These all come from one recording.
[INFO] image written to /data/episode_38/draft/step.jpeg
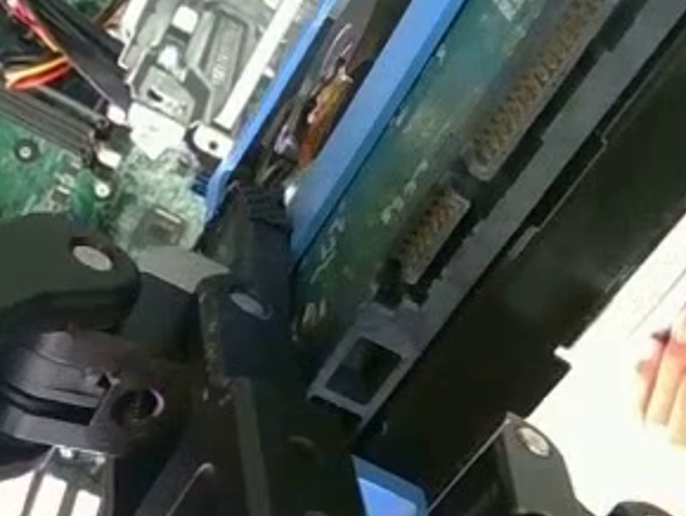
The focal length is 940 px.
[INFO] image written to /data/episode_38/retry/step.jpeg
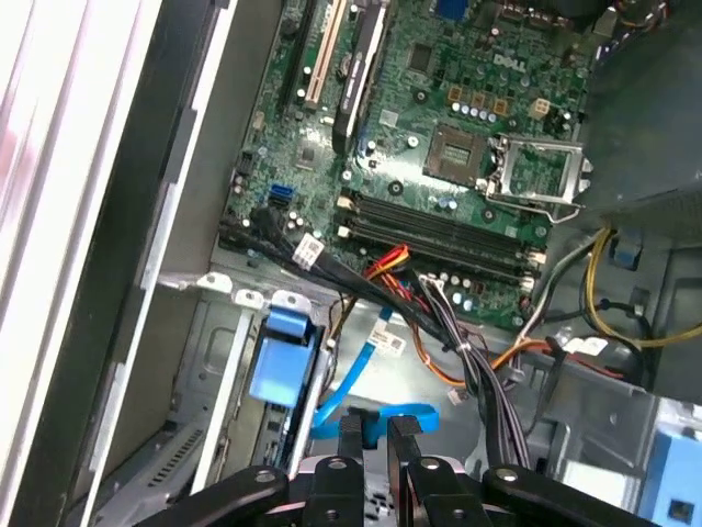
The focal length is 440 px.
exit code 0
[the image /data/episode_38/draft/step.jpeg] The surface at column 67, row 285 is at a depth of 10 cm.
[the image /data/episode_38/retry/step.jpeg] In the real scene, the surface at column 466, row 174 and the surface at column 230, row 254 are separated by 19 cm, point to point.
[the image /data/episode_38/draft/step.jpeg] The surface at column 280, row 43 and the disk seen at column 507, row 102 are 17 cm apart.
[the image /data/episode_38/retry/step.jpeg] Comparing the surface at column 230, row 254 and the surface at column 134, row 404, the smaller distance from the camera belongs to the surface at column 134, row 404.
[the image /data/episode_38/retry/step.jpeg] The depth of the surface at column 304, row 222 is 33 cm.
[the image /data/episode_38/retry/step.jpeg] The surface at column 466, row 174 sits 34 cm from the camera.
